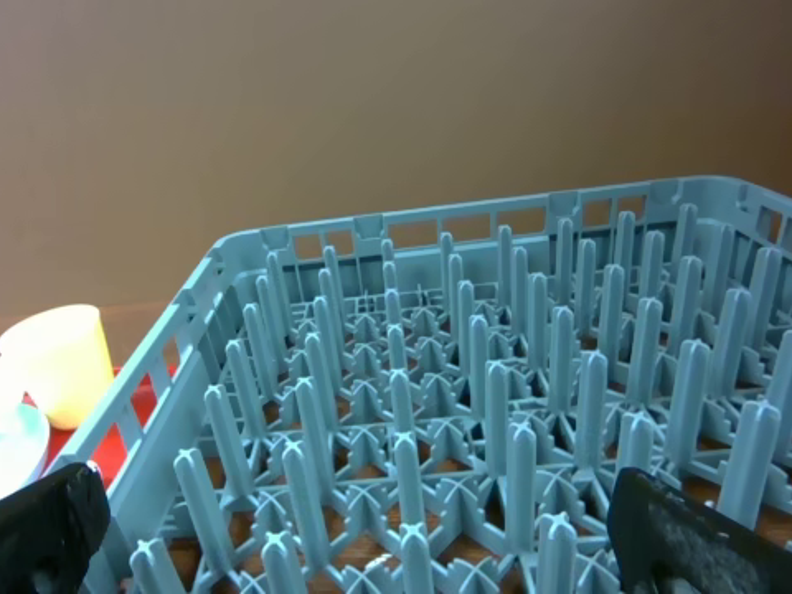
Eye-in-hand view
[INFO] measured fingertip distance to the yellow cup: 15 inches
